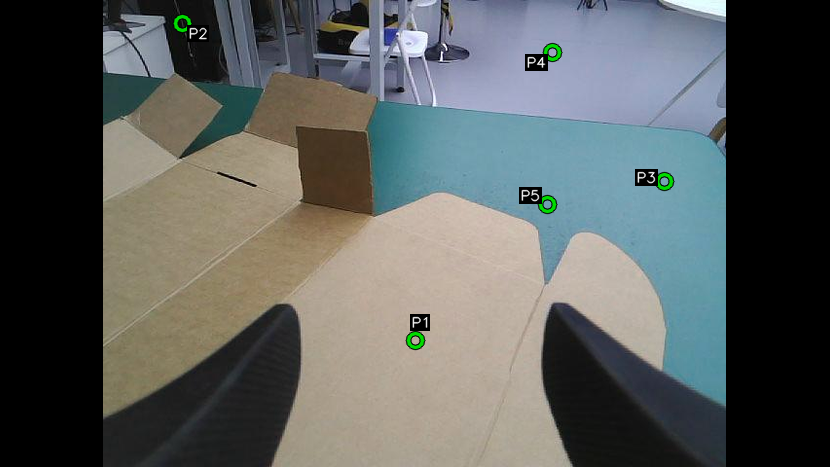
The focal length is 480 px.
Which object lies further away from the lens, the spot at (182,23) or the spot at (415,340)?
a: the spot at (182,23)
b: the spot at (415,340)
a
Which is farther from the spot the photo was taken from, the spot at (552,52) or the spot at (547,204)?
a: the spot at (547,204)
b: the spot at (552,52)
b
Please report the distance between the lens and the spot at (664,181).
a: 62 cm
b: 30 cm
a
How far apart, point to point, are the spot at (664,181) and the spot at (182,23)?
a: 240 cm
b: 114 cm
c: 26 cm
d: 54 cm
a
